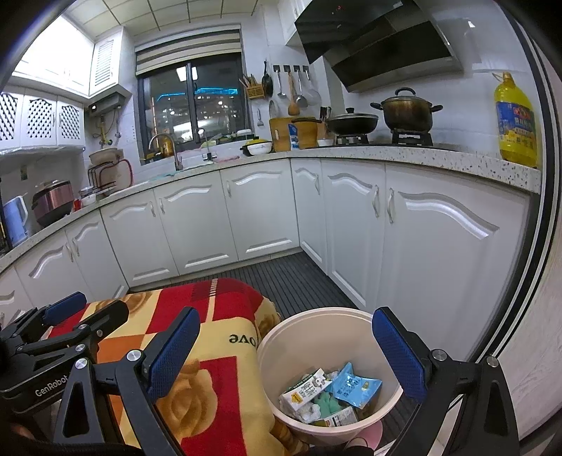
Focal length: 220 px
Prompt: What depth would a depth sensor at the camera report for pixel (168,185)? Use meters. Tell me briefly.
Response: Pixel (168,185) sits 1.203 m from the camera.

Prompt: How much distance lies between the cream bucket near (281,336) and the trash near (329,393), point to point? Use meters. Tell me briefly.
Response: From the cream bucket near (281,336) to the trash near (329,393) it is 0.187 m.

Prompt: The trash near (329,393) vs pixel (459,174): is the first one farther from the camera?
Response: yep

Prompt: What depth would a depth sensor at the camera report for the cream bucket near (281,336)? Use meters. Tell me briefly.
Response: The distance from the camera to the cream bucket near (281,336) is 0.406 m.

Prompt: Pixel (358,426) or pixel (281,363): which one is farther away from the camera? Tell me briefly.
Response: For pixel (358,426) versus pixel (281,363), the deeper object is pixel (281,363).

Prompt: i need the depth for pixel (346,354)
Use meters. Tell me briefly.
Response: Measured from the camera, pixel (346,354) is 0.452 m away.

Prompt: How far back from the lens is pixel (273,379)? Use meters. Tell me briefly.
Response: The estimated depth of pixel (273,379) from the camera is 0.390 m.

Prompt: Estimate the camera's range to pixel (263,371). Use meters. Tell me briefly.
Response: The camera sees pixel (263,371) at a depth of 0.351 m.

